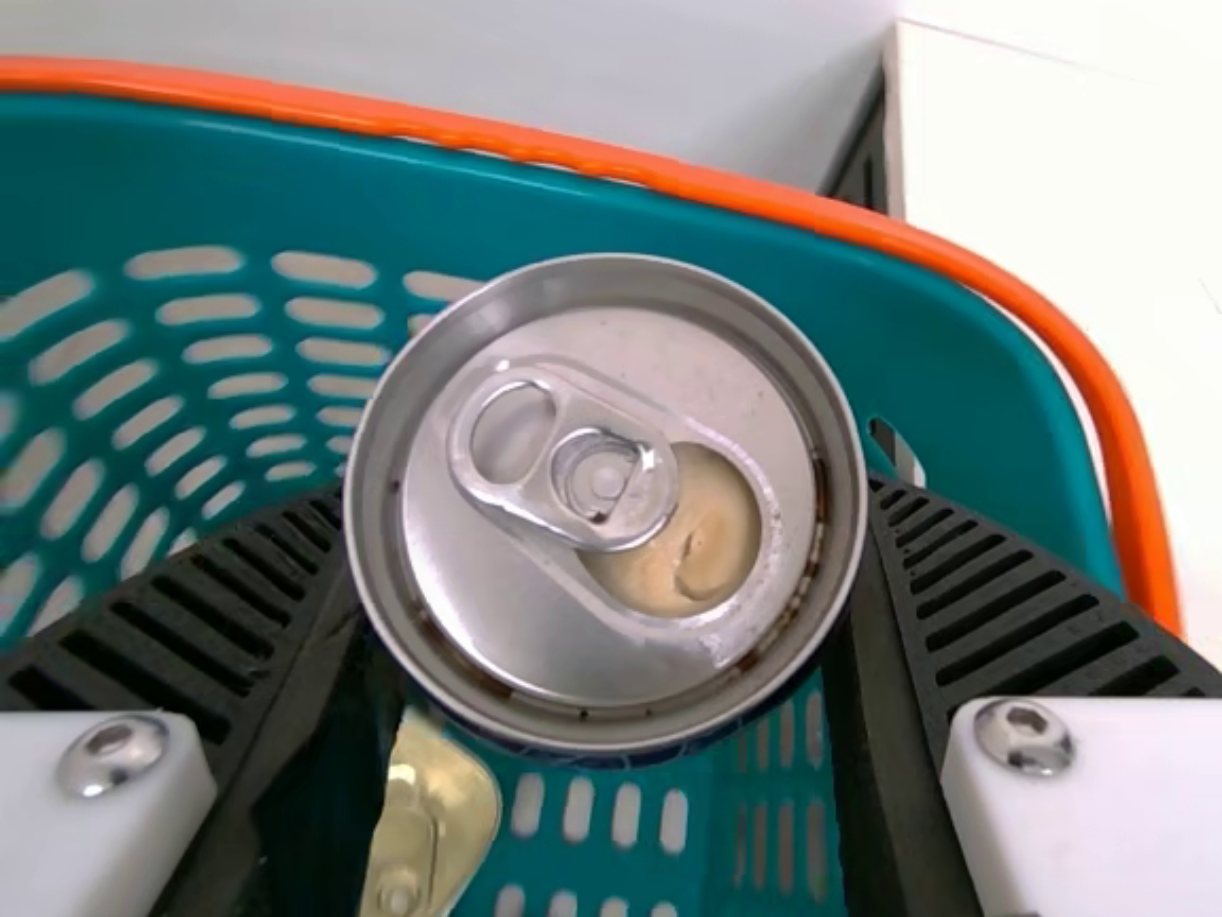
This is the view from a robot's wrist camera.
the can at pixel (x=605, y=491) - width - 0.06 m
